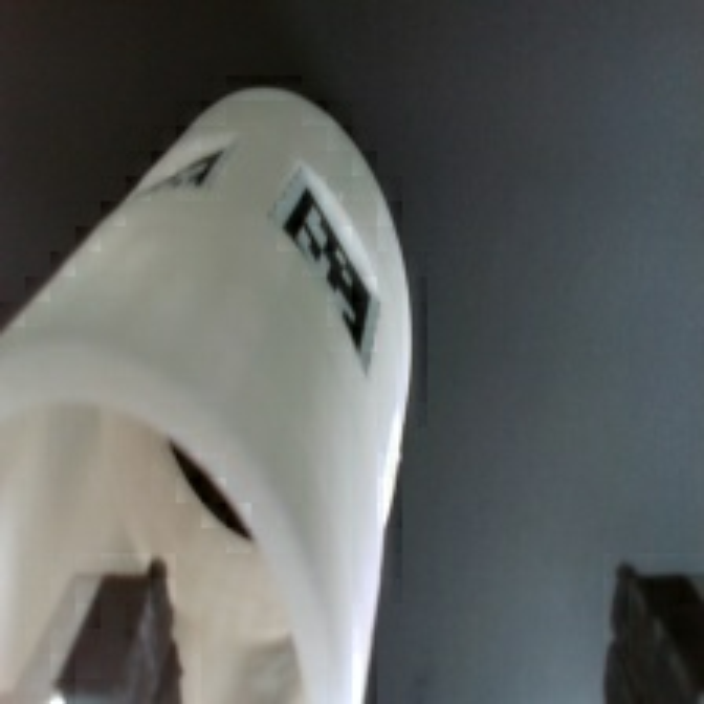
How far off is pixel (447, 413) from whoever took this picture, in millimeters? Roughly 162 mm.
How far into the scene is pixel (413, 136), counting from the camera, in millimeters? Roughly 149 mm.
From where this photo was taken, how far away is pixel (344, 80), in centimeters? Roughly 14.8 cm.
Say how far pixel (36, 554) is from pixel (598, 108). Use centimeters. Roughly 15.3 cm.
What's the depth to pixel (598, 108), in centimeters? Roughly 14.6 cm.
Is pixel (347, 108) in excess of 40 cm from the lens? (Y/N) N.
